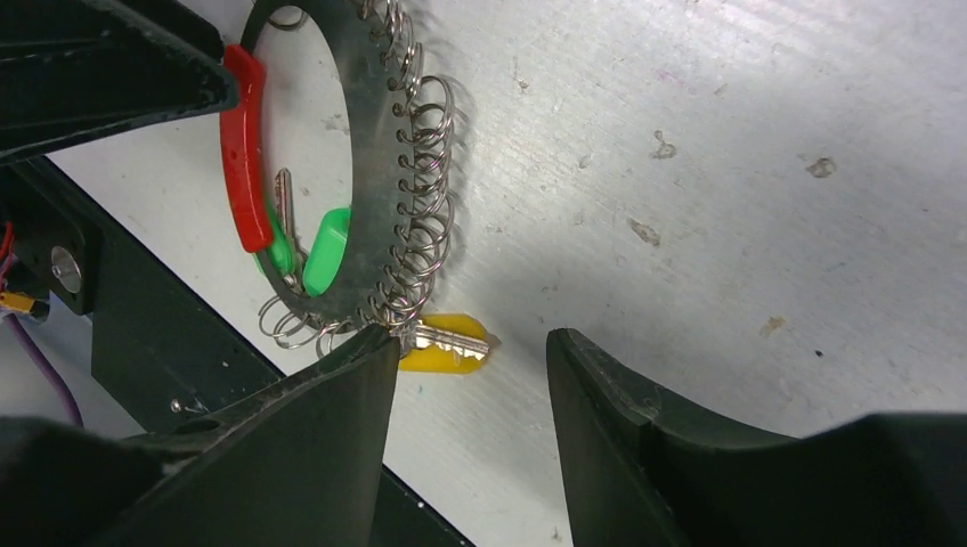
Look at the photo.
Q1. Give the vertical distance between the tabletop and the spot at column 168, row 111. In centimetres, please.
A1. 4.3 cm.

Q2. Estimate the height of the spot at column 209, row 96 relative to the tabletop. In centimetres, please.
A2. 3.2 cm.

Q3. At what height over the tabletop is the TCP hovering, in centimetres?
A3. 2.6 cm.

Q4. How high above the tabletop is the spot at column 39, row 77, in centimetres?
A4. 7.1 cm.

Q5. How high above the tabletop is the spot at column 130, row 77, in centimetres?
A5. 5.2 cm.

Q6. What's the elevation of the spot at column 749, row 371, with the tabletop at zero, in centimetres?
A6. 0.0 cm.

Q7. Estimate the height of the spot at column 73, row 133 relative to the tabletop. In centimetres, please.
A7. 6.7 cm.

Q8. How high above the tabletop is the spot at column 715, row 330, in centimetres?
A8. 0.0 cm.

